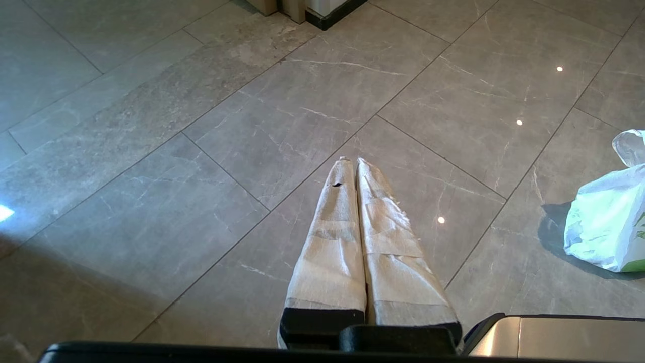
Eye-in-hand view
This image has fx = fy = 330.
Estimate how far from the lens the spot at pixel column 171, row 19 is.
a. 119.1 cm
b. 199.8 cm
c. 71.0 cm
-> a. 119.1 cm
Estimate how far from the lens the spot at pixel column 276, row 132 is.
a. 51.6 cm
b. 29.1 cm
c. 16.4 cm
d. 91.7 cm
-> d. 91.7 cm
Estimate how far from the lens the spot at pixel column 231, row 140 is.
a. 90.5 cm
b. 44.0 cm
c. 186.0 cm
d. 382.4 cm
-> a. 90.5 cm
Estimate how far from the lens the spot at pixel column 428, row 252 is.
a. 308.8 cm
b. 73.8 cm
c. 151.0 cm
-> b. 73.8 cm
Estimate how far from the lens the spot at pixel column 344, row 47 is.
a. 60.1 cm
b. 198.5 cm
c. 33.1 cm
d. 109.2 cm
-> d. 109.2 cm
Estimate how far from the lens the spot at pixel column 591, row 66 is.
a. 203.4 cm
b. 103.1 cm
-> b. 103.1 cm
